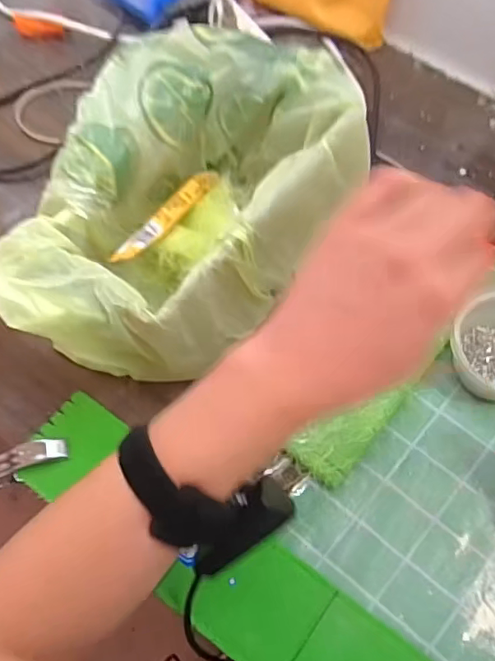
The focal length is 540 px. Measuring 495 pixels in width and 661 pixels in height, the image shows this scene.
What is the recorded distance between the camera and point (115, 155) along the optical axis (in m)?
0.441

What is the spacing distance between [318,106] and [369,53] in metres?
0.255

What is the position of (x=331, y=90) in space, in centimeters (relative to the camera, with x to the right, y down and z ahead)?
(6.7, -18.5, 45.2)

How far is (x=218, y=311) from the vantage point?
413 millimetres

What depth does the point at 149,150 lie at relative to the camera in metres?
0.452

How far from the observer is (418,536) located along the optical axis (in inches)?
15.19

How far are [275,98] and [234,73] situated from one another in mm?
40

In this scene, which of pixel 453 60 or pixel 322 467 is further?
pixel 453 60

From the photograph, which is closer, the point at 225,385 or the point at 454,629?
the point at 225,385

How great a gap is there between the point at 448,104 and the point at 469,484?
0.420 metres

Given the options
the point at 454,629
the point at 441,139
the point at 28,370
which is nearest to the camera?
the point at 454,629

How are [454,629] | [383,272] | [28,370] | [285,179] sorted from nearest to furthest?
[383,272], [454,629], [285,179], [28,370]

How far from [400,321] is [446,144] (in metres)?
0.398

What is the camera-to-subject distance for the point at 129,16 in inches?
26.26

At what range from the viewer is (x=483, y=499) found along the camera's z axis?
398mm

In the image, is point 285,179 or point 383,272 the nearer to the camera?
point 383,272

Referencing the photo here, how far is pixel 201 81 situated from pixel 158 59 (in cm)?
3.6

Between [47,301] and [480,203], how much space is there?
277 millimetres

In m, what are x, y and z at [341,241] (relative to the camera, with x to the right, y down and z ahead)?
(0.049, -0.044, 0.284)

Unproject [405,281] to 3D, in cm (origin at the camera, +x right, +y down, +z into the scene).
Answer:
(7.6, -2.2, 26.1)

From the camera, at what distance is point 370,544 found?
1.264ft

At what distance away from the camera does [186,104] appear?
0.465 metres

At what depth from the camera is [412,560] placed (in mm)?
378
